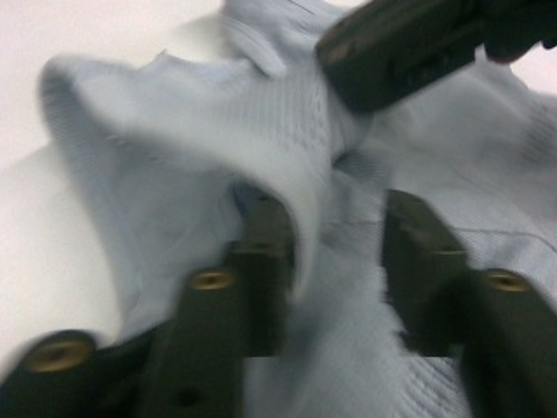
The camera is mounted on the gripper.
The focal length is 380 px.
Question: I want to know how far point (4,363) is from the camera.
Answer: That's 139 millimeters.

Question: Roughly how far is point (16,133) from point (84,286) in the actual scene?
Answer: The distance is about 101 millimeters.

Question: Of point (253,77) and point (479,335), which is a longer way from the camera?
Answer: Looks like point (253,77).

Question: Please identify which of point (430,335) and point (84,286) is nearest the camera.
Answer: Point (430,335), I think.

